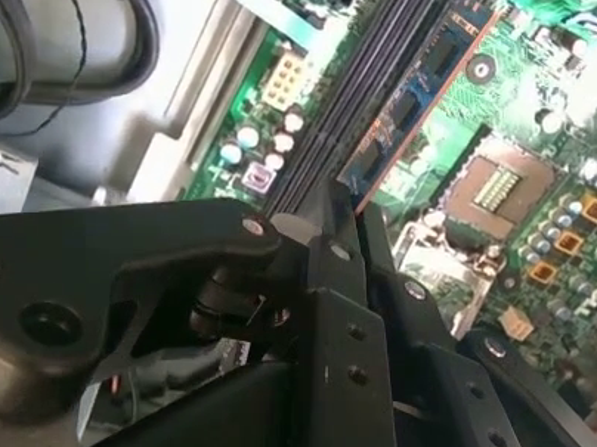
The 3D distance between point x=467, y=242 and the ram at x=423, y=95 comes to 77 millimetres.
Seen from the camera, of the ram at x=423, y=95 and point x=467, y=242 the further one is point x=467, y=242.
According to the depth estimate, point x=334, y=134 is 234 millimetres from the camera.
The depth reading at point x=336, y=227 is 134 millimetres.
